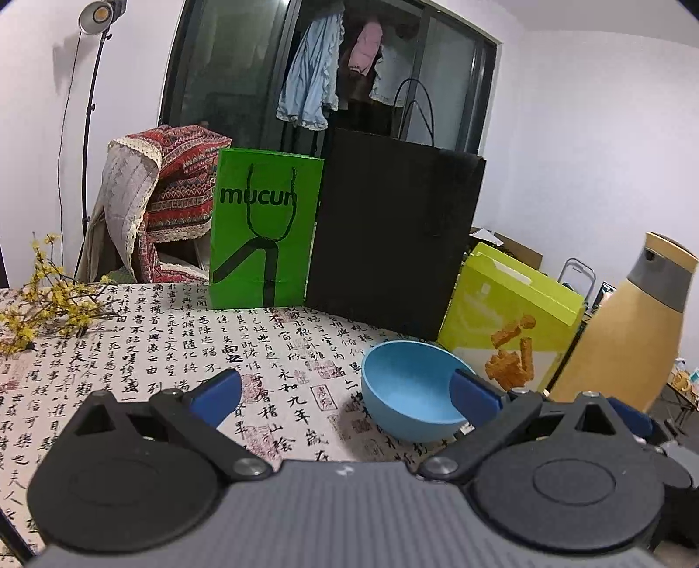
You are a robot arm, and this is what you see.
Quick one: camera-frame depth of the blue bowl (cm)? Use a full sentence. From the lens, the blue bowl is about 43 cm away.
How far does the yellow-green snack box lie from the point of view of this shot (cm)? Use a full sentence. The z-distance from the camera to the yellow-green snack box is 46 cm.
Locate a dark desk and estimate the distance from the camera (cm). I don't see the dark desk anywhere in the frame.
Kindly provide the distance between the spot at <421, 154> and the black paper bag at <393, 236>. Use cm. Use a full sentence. The distance of the spot at <421, 154> from the black paper bag at <393, 236> is about 15 cm.
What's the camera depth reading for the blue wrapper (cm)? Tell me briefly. This photo doesn't show any blue wrapper.
